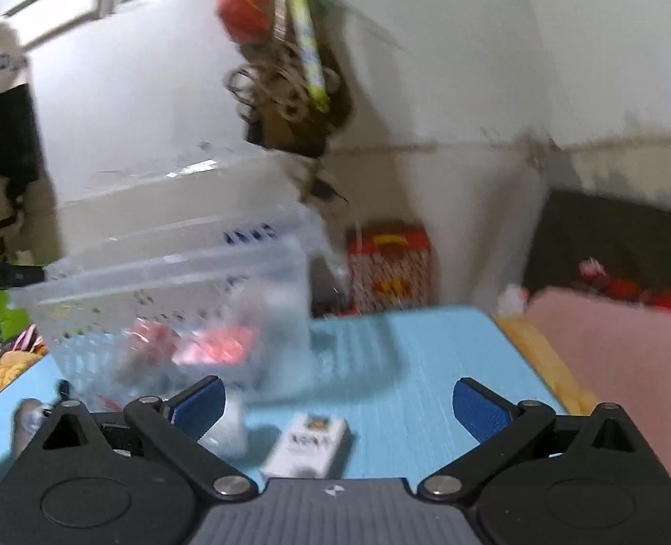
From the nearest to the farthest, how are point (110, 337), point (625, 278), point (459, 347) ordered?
point (110, 337), point (459, 347), point (625, 278)

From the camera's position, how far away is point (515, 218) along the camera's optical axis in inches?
46.13

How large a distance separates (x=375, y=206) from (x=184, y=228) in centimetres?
81.9

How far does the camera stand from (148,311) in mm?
220

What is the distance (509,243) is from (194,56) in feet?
4.14

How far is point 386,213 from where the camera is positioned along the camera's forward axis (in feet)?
3.73

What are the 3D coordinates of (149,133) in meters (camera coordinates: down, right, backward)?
(-0.462, -0.602, -0.994)

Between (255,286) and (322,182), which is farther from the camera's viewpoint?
(322,182)

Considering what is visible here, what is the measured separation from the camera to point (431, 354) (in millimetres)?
317

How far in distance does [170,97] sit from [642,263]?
143.2cm

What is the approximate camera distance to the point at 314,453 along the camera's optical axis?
188mm

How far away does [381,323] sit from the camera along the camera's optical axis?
0.39m

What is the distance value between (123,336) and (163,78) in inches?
42.22

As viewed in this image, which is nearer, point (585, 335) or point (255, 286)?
point (255, 286)

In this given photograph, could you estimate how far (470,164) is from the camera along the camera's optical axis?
111.3cm

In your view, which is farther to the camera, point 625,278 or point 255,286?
point 625,278

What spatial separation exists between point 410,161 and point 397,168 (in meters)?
0.05

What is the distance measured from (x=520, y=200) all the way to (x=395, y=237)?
0.50 m

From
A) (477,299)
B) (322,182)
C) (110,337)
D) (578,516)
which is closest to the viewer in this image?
(578,516)

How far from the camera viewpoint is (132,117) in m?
0.97

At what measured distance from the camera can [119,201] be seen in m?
1.04

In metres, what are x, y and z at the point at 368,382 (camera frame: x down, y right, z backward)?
(0.090, 0.027, -0.284)

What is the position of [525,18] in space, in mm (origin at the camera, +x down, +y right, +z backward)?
(-982, 709, -962)
